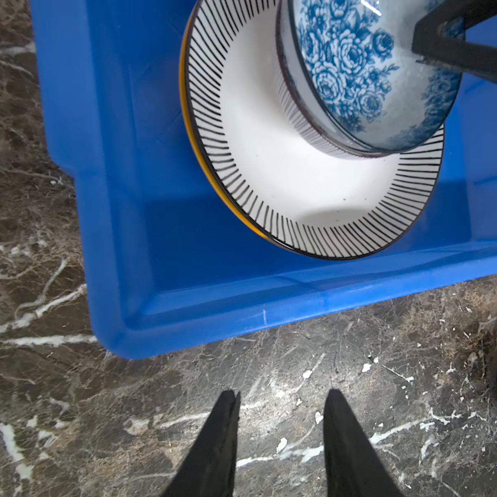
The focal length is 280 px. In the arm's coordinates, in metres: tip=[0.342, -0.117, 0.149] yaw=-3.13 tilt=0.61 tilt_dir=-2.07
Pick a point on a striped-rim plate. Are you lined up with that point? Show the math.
Striped-rim plate: at (316, 184)
Spot straight below the gripper: (221, 326)
Gap right in the picture ≈ 0.068 m
Gap up in the picture ≈ 0.105 m
Picture right, in the arm's axes = (cos(yaw), sin(yaw)) = (cos(-3.13), sin(-3.13)) = (-1.000, -0.012)
Picture up, in the arm's axes = (-sin(yaw), cos(yaw)) = (0.012, -1.000)
Move = gap right × picture right + gap up × picture up = 0.068 × (-1.000, -0.012) + 0.105 × (0.012, -1.000) = (-0.067, -0.106) m
Goal = tip + move = (0.342, -0.117) + (-0.067, -0.106) = (0.275, -0.223) m
Distance to move = √((-0.067)² + (-0.106)²) = 0.125 m
Lined up (within 0.02 m)? 0.125 ≥ 0.02, so no
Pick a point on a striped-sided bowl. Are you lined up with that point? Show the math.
Striped-sided bowl: at (293, 116)
Spot straight below the gripper: (221, 326)
Gap right in the picture ≈ 0.027 m
Gap up in the picture ≈ 0.125 m
Picture right, in the arm's axes = (cos(yaw), sin(yaw)) = (cos(-3.13), sin(-3.13)) = (-1.000, -0.012)
Picture up, in the arm's axes = (-sin(yaw), cos(yaw)) = (0.012, -1.000)
Move = gap right × picture right + gap up × picture up = 0.027 × (-1.000, -0.012) + 0.125 × (0.012, -1.000) = (-0.025, -0.125) m
Goal = tip + move = (0.342, -0.117) + (-0.025, -0.125) = (0.317, -0.242) m
Distance to move = √((-0.025)² + (-0.125)²) = 0.127 m
Lined up (within 0.02 m)? 0.127 ≥ 0.02, so no
